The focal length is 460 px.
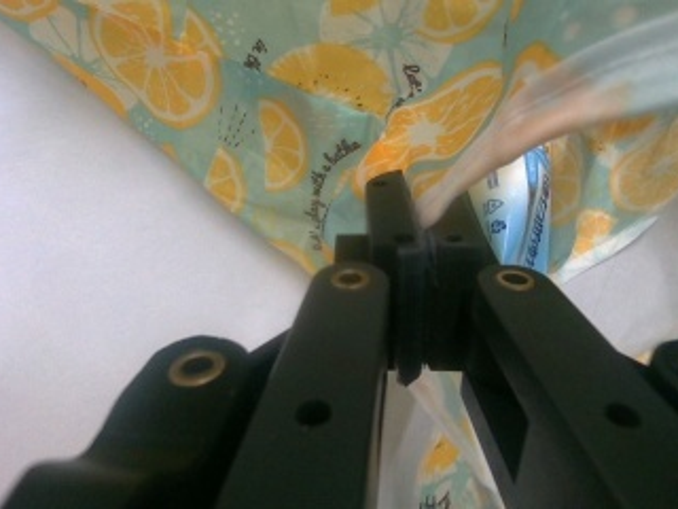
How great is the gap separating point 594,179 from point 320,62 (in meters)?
0.136

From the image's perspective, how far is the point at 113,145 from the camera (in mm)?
194

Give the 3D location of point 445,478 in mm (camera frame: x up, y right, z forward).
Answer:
(-88, 42, 178)

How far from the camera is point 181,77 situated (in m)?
0.183

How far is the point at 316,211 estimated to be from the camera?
7.13 inches

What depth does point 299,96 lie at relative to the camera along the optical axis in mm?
188

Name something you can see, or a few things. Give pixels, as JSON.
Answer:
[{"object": "blue packet", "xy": [530, 200]}]

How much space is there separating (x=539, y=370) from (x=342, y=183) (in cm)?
13.5

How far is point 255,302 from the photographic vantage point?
0.595ft

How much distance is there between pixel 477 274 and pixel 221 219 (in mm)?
135

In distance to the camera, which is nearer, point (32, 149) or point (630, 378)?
point (630, 378)

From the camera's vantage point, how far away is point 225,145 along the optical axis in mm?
184

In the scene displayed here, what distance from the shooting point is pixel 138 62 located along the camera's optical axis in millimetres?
184

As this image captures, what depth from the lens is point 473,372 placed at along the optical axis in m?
0.084

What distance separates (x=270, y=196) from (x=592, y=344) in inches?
5.57

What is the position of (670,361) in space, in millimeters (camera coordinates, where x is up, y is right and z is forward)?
(-15, 45, 58)

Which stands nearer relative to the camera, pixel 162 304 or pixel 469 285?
pixel 469 285

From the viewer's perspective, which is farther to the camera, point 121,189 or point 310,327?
point 121,189
